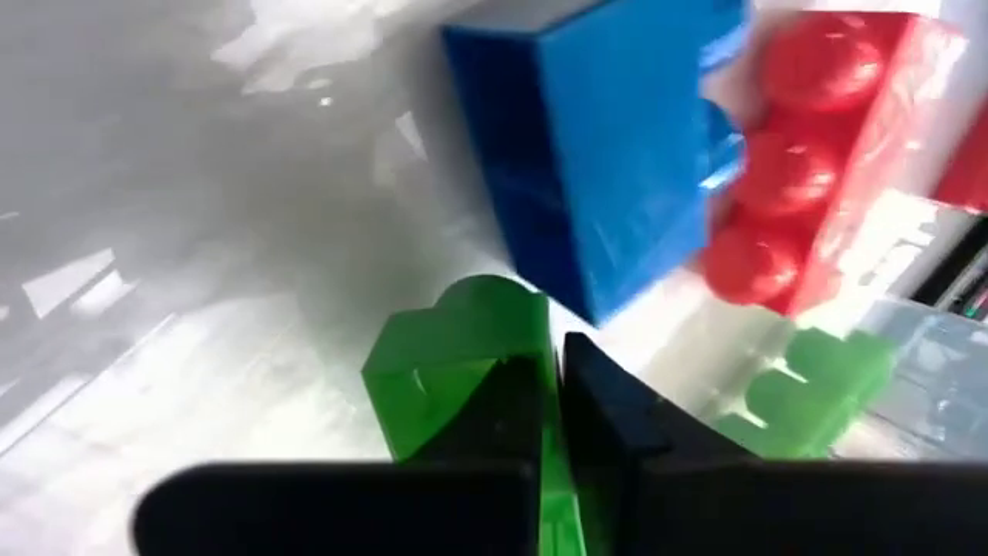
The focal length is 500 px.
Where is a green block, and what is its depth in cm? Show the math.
Position in the image: (460, 362)
Edge pixels: (386, 437), (558, 411)
Size in the image = √((558 - 386)² + (437 - 411)²) = 174 px
True size ≈ 3.2 cm
Distance = focal length · true size / size in the image = 500 · 3.2 / 174 = 9.2 cm
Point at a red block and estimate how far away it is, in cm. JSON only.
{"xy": [852, 67], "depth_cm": 13.5}
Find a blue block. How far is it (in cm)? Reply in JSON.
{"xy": [609, 152], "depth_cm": 9.0}
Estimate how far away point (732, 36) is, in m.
0.10
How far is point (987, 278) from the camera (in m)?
0.39
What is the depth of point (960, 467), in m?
0.04
